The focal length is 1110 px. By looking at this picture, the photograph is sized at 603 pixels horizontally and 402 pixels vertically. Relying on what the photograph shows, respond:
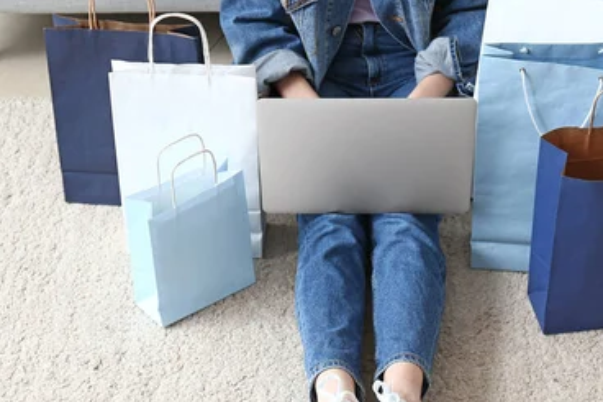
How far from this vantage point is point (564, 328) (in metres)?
1.64

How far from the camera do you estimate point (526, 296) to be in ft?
5.67

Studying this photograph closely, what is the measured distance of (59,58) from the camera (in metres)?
1.83

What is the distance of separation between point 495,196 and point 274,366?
438 millimetres

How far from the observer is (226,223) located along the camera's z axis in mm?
1678

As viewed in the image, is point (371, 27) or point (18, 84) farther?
point (18, 84)

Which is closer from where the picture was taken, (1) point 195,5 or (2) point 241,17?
(2) point 241,17

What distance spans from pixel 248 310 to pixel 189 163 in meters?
0.25

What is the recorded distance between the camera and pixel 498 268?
1.79 m

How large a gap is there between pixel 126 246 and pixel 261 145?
1.16ft

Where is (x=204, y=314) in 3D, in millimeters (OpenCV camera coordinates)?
(-151, 176, 1719)

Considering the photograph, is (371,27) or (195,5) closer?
(371,27)

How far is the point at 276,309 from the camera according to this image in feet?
5.67

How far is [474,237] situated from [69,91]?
710mm

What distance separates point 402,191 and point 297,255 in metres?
0.26

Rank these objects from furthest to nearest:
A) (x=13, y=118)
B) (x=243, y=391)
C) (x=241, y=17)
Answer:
(x=13, y=118)
(x=241, y=17)
(x=243, y=391)

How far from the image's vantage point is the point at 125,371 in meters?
1.62

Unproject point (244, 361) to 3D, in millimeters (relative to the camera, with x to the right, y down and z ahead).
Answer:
(-83, 236, 1624)

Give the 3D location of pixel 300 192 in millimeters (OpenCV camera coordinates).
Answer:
(-1, -12, 1705)

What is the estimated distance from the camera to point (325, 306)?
1.57 m

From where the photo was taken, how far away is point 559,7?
1705 millimetres

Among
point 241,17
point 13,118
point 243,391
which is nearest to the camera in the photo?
point 243,391

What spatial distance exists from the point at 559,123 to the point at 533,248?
0.62 feet
